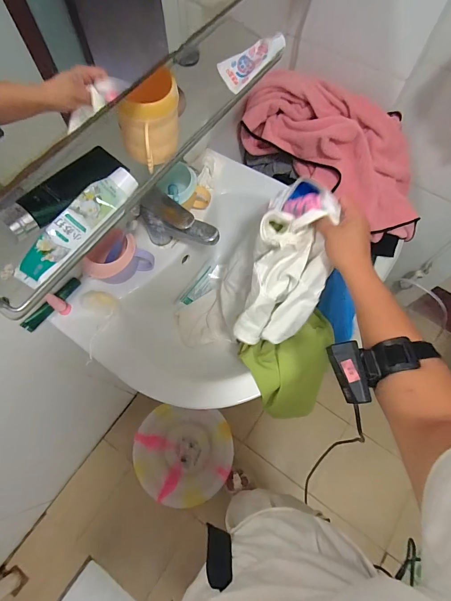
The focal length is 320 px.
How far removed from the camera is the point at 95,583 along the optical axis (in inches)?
42.80

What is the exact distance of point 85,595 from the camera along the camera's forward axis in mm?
1066

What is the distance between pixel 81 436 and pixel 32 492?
0.203 metres

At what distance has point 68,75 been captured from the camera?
0.508m

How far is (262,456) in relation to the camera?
1164 millimetres

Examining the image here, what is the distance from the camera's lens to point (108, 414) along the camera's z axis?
1.206 m

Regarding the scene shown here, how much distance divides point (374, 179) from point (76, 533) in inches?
55.12

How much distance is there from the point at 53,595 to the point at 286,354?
1179mm

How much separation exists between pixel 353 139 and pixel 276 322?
1.635 feet

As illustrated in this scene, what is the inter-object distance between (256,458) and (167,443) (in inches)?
12.92

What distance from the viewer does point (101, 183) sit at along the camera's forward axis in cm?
39.9

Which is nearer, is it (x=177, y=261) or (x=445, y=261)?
(x=177, y=261)

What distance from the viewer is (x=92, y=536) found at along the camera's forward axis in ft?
3.536

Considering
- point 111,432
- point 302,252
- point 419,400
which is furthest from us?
point 111,432

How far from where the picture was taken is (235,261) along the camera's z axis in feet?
1.992

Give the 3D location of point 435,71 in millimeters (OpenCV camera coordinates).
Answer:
(453, -494, 689)

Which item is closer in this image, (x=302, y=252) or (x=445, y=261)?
(x=302, y=252)

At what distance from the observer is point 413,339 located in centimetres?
35.1

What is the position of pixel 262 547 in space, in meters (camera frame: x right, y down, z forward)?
(0.046, 0.307, 0.396)

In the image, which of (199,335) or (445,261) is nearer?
(199,335)

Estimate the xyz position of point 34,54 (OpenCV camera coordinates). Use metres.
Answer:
(-0.553, -0.710, 0.922)

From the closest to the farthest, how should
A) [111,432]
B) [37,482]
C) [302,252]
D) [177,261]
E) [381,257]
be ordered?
[302,252], [177,261], [381,257], [37,482], [111,432]

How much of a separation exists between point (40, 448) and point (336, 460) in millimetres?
959
